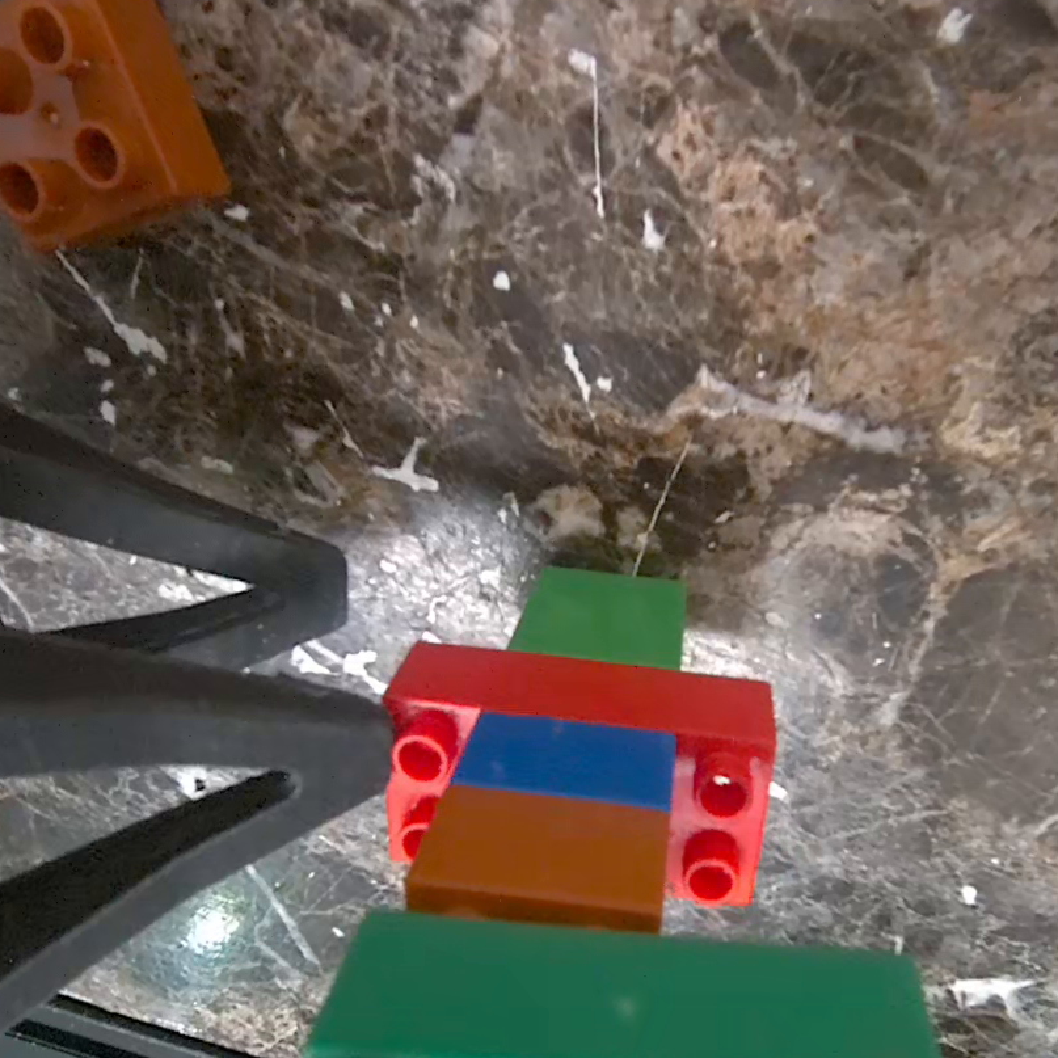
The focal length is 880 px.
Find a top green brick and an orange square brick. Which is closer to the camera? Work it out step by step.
Top green brick: at (594, 615), depth ≈ 17.1 cm
Orange square brick: at (60, 75), depth ≈ 14.1 cm
Comparison: 14.1 < 17.1
Closer to the camera: orange square brick
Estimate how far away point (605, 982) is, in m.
0.091
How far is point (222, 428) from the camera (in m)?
0.186
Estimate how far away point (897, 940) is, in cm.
22.8
